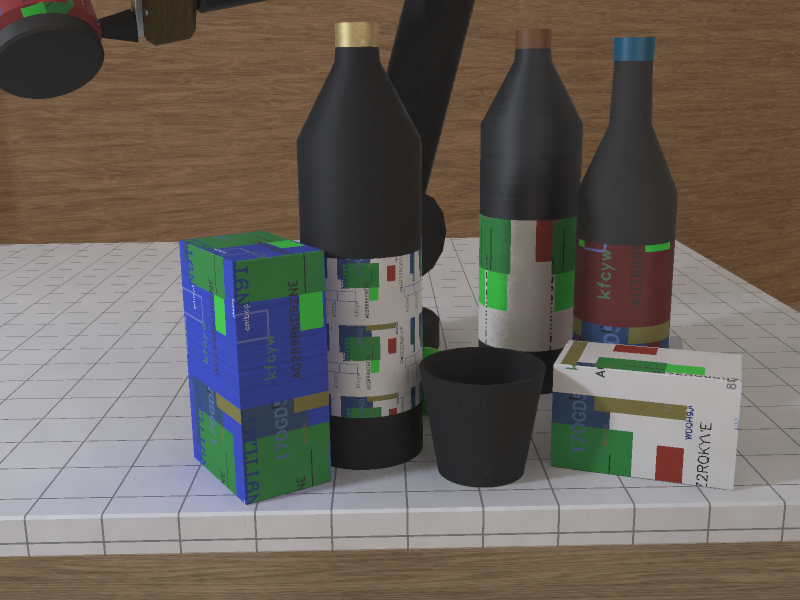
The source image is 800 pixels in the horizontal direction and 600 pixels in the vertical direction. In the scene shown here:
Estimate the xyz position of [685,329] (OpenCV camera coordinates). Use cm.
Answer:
(31.2, 3.2, 101.5)

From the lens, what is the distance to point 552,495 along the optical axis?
0.63 metres

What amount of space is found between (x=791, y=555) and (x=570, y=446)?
1956 millimetres

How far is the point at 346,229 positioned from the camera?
2.061 ft

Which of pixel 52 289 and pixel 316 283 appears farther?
pixel 52 289

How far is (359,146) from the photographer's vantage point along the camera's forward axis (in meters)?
0.61

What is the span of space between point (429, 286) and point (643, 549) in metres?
1.44

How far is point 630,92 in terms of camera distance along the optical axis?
691mm

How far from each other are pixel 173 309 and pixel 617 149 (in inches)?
24.55

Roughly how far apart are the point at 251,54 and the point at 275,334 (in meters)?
2.82

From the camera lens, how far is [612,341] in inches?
28.19

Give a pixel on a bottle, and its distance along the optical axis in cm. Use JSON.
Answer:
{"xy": [529, 207], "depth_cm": 77.9}

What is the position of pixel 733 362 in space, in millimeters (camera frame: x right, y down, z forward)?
(233, 44, 650)

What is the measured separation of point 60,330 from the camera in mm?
1038

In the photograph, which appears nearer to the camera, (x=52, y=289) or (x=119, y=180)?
(x=52, y=289)

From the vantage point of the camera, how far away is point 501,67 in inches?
146.00

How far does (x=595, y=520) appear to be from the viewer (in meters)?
0.61

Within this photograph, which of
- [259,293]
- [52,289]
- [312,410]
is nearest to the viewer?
[259,293]
